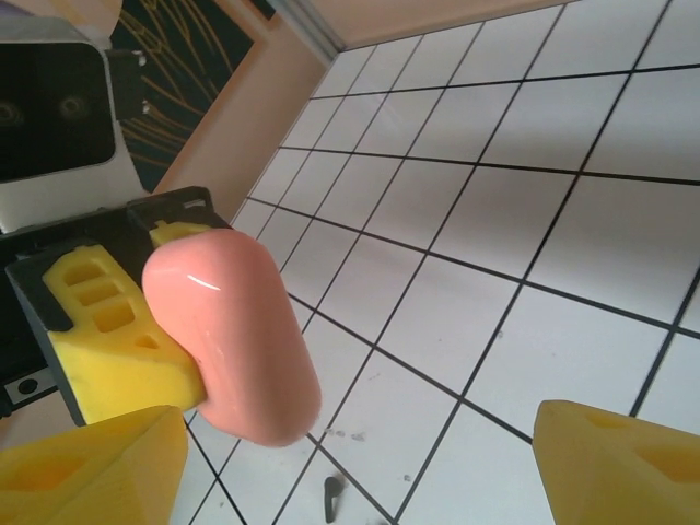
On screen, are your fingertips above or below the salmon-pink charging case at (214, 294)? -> below
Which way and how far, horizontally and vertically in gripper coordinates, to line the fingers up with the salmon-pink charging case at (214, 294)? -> left by 0.032 meters, then up by 0.024 meters
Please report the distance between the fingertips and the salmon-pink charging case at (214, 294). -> 0.043 meters
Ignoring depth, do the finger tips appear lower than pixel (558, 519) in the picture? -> no
